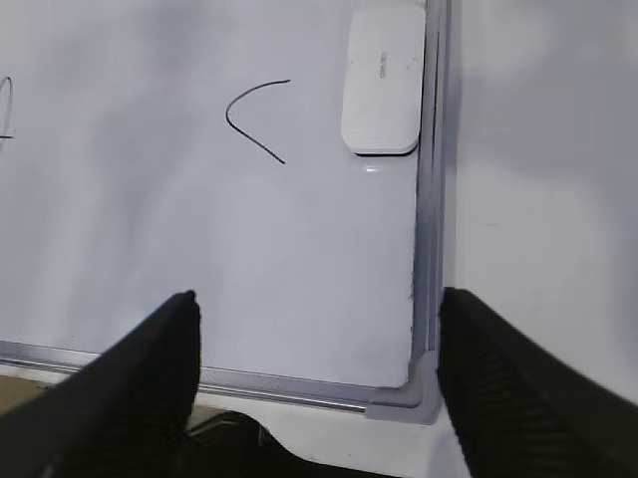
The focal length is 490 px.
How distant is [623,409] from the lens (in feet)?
0.234

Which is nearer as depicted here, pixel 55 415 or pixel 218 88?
pixel 55 415

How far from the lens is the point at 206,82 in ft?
1.564

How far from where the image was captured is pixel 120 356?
87mm

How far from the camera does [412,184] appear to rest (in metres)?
0.401

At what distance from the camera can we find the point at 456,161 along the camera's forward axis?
1.329ft

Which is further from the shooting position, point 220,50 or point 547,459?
point 220,50

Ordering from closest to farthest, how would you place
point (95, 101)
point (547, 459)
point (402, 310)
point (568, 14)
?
point (547, 459) < point (402, 310) < point (568, 14) < point (95, 101)

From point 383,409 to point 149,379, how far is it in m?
0.280

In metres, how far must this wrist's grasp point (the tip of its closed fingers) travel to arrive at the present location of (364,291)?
0.261

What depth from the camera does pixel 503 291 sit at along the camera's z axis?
0.366 metres

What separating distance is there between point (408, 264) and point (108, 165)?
0.299 m

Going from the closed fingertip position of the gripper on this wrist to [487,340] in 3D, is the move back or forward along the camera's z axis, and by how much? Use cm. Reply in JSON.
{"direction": "back", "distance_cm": 2.9}

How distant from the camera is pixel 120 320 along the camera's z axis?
41.5 centimetres

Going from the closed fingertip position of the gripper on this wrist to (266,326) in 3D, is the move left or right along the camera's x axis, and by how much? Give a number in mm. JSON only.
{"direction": "left", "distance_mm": 42}

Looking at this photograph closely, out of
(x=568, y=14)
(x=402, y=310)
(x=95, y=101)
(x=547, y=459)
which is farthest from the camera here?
(x=95, y=101)

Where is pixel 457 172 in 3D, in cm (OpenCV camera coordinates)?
(11.1, -4.0, 40.2)

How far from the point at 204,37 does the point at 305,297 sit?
287 mm

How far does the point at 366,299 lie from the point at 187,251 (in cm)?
16.1

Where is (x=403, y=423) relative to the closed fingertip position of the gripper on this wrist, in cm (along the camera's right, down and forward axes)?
(5.8, 11.7, 22.3)

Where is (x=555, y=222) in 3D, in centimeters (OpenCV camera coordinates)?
(17.8, 0.1, 37.4)

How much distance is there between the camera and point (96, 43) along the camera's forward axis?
522 mm

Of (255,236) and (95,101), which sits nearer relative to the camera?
(255,236)

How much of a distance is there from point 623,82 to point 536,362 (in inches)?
15.66

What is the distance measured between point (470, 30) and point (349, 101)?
0.138 metres

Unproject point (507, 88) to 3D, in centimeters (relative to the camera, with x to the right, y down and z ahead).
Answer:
(15.7, -11.2, 41.5)

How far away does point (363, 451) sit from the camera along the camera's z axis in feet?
1.142
